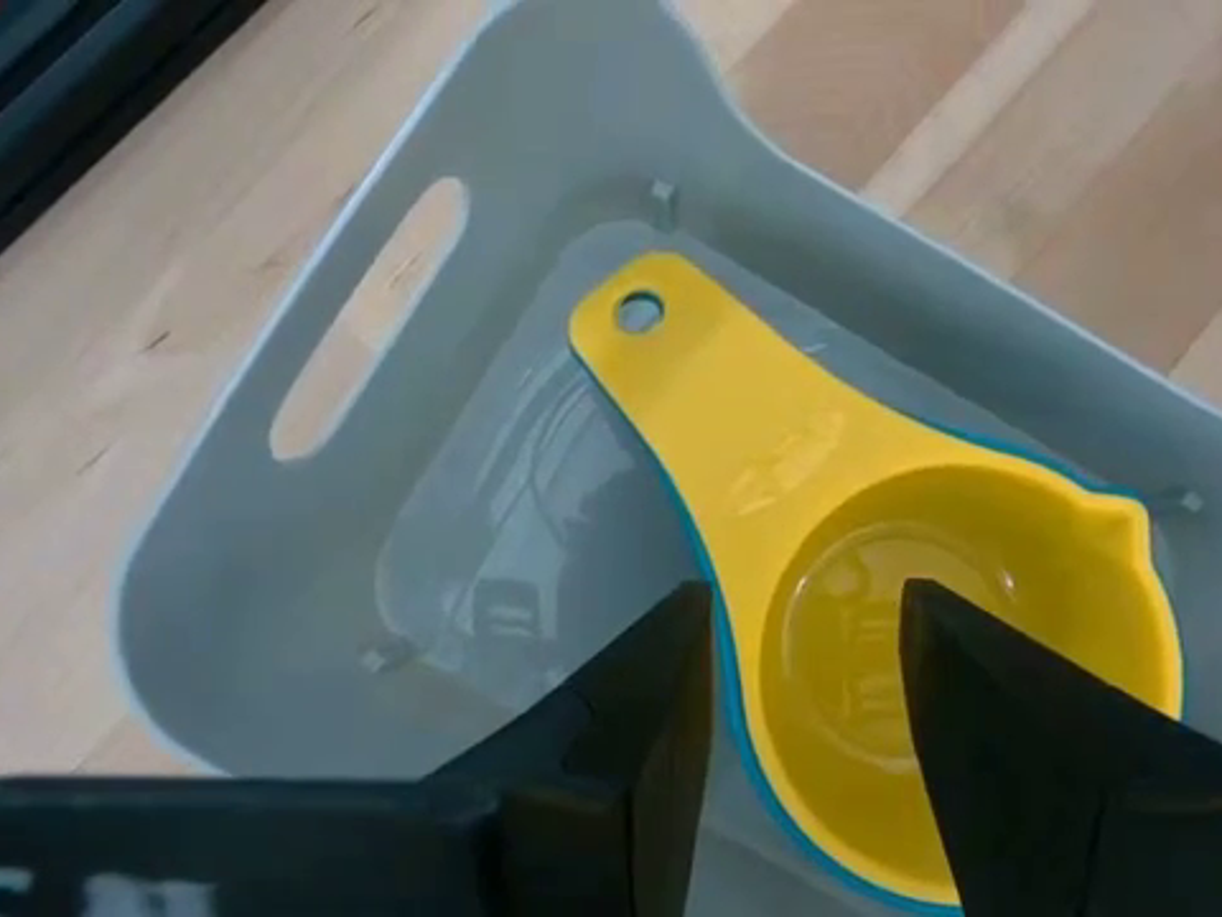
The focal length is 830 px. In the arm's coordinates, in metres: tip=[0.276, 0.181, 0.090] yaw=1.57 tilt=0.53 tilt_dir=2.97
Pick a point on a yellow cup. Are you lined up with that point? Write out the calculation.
Yellow cup: at (841, 500)
Where the gripper would land: (764, 610)
Offset right in the image ≈ 0.014 m
Offset up in the image ≈ 0.019 m
Image right, in the arm's axes = (cos(yaw), sin(yaw)) = (cos(1.57), sin(1.57)) = (0.001, 1.000)
Image up, in the arm's axes = (-sin(yaw), cos(yaw)) = (-1.000, 0.001)
Move = offset right · image right + offset up · image up = 0.014 · (0.001, 1.000) + 0.019 · (-1.000, 0.001) = (-0.019, 0.014) m
Goal = tip + move = (0.276, 0.181) + (-0.019, 0.014) = (0.257, 0.195) m
Distance to move = √((-0.019)² + 0.014²) = 0.024 m
Lined up (within 0.02 m)? 0.024 ≥ 0.02, so no
